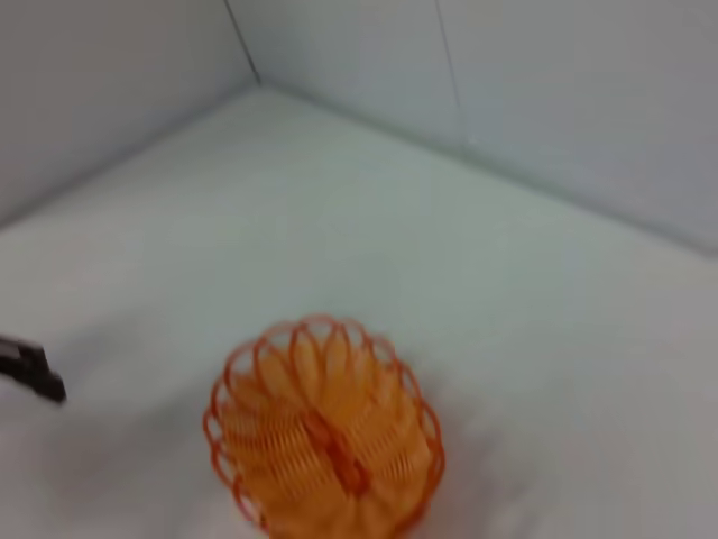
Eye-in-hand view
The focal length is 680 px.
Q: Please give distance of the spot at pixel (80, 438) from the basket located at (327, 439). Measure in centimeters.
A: I get 19.8 cm.
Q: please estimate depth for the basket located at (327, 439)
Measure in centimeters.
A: It's roughly 42.5 cm from the lens.
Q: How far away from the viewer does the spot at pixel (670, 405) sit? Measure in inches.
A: 15.2 in from the camera.
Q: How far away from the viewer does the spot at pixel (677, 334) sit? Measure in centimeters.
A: The depth is 42.0 cm.
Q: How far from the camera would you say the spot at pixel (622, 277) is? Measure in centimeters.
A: It's roughly 46.8 cm from the lens.
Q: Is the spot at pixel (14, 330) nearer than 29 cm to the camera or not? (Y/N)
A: N
